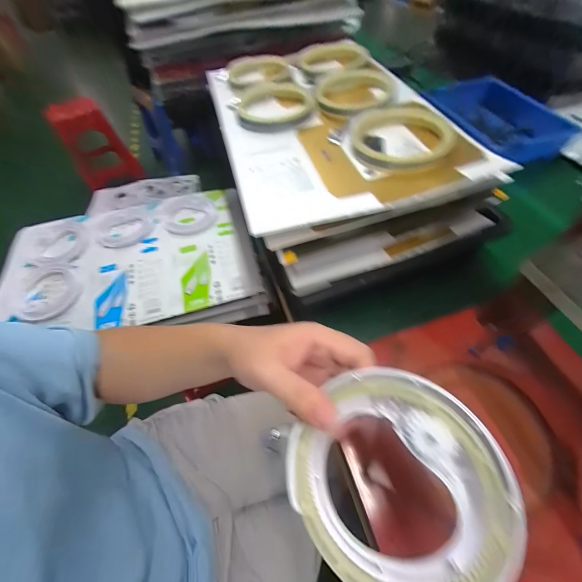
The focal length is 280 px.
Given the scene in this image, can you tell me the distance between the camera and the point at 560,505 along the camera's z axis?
0.760 ft

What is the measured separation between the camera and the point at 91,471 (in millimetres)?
289

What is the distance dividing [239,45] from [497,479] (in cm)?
89.8

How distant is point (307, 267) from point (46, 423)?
1.051 feet

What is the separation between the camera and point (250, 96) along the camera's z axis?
1.616ft

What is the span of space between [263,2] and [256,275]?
580 millimetres

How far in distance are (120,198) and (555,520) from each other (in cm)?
181.8

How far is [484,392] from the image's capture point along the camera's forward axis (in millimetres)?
290

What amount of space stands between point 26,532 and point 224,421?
0.937 feet

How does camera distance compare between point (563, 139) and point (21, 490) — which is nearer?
point (21, 490)

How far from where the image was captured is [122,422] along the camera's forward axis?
505mm

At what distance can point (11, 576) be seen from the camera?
0.630 feet

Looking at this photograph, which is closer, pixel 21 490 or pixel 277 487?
pixel 21 490

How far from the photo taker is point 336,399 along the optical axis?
0.21m

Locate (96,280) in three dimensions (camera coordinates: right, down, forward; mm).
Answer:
(-423, -23, 609)

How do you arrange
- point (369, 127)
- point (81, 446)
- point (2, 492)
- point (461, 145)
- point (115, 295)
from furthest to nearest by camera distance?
point (115, 295) → point (369, 127) → point (461, 145) → point (81, 446) → point (2, 492)

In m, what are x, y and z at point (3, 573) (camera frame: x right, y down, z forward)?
(-0.194, 0.191, 0.189)

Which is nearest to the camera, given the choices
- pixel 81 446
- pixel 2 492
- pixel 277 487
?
pixel 2 492

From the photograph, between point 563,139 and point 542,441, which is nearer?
point 542,441

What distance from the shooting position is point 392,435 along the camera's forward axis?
28.7 centimetres

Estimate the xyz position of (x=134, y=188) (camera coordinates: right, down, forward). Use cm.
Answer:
(-83.9, -55.2, 149.8)

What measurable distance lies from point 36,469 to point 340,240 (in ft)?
1.20

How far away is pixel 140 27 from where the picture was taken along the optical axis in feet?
1.87
